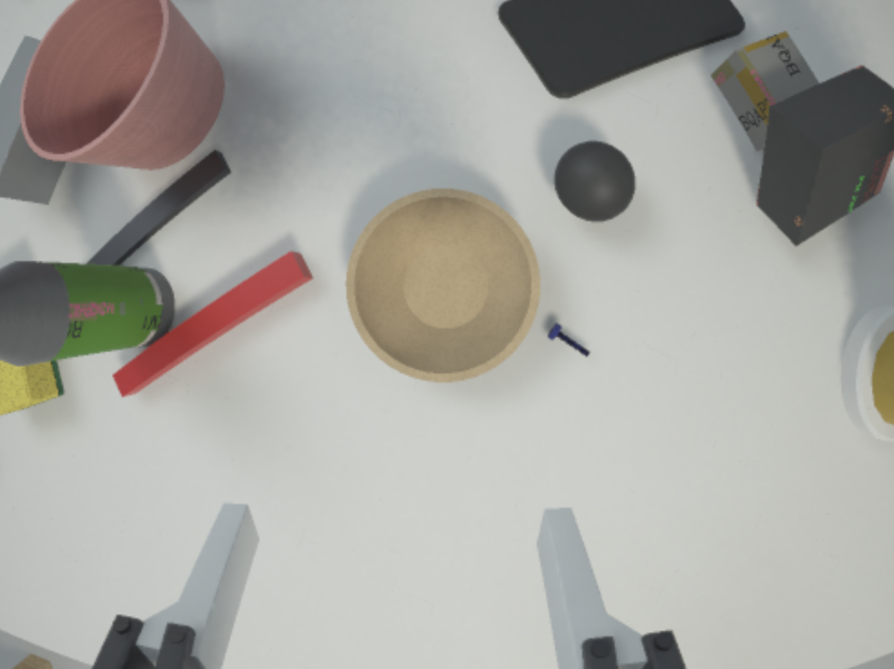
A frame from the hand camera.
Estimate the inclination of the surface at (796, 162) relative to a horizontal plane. ~90°
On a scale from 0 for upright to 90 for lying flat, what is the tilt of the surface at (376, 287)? ~43°
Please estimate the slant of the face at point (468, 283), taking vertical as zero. ~90°
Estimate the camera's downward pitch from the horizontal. ~84°
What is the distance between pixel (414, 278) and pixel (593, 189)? ~0.11 metres
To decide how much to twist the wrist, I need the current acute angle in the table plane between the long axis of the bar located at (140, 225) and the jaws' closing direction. ~30°
